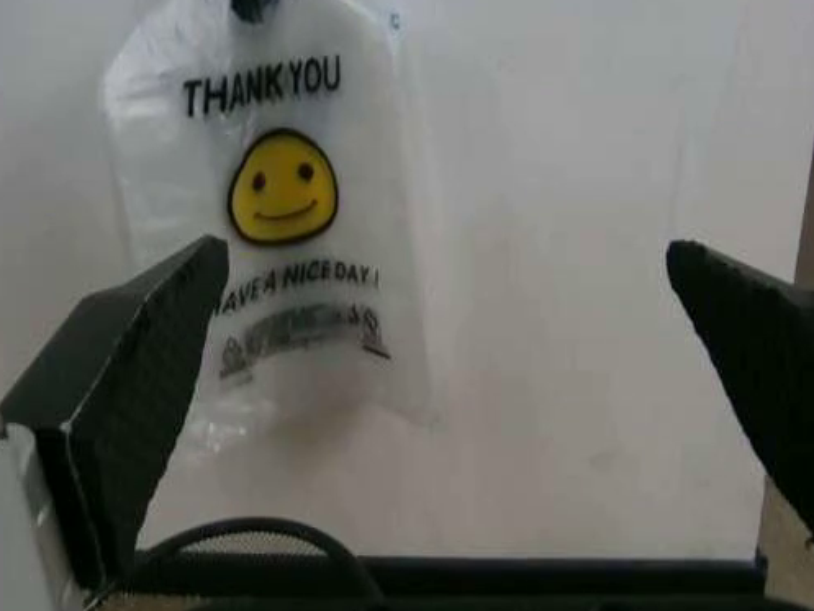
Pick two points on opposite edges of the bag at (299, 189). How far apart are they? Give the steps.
Physical size ≈ 26.1 cm
Endpoints: (126, 216), (403, 174)
Apparent size = √((403 − 126)² + (216 − 174)²) = 280 px
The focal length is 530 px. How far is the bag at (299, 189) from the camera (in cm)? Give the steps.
Depth = focal length × physical size / apparent size = 530 × 26.1 / 280 = 49.4 cm
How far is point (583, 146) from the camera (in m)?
0.52
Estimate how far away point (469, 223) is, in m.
0.55
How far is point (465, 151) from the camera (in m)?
0.53
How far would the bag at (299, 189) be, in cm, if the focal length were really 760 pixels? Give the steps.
Depth = focal length × physical size / apparent size = 760 × 26.1 / 280 = 70.8 cm
